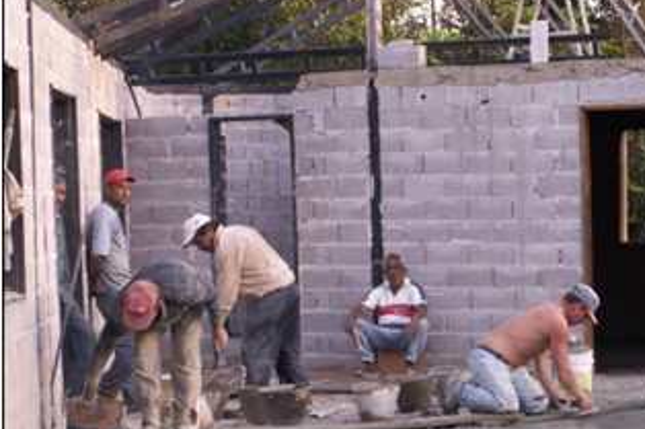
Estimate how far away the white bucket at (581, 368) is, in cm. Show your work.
Opposite edges: (586, 349), (589, 394)
Actual size ≈ 33.4 cm
Size in the image = √((589 - 586)² + (394 - 349)²) = 45 px
Focal length ≈ 1860 px
Distance from the camera = focal length × actual size / size in the image = 1860 × 33.4 / 45 = 1380.5 cm
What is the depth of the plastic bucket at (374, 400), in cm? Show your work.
Opposite edges: (355, 402), (398, 402)
Actual size ≈ 30.0 cm
Size in the image = 398 - 355 = 43 px
Distance from the camera = focal length × actual size / size in the image = 1860 × 30.0 / 43 = 1297.7 cm
